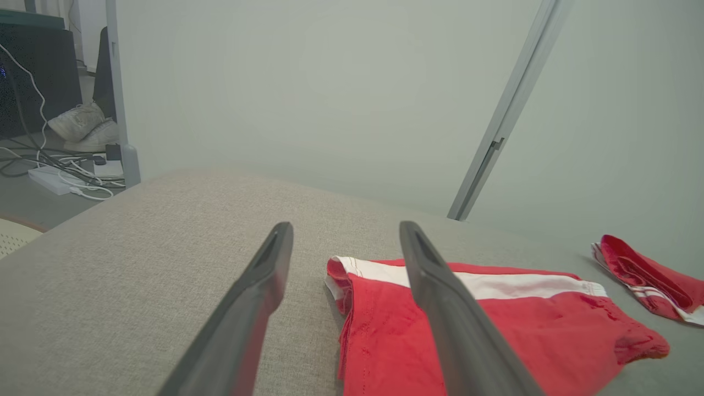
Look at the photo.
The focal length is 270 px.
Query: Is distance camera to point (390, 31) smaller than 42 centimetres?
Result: No
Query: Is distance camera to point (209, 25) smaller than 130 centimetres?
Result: Yes
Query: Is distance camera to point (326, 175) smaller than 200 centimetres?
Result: Yes
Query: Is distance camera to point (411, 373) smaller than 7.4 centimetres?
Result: No
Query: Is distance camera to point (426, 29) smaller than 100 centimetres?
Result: Yes
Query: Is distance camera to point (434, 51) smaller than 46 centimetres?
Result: No
